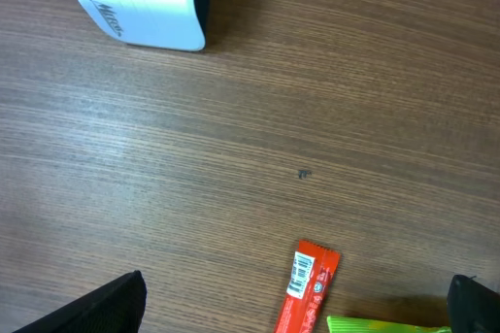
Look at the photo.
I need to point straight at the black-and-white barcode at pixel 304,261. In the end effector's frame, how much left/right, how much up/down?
0.2 inches right, then 3.7 inches down.
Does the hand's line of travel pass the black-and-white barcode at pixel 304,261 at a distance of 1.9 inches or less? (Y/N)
N.
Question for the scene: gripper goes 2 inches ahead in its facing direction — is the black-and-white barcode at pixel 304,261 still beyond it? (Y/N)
Y.
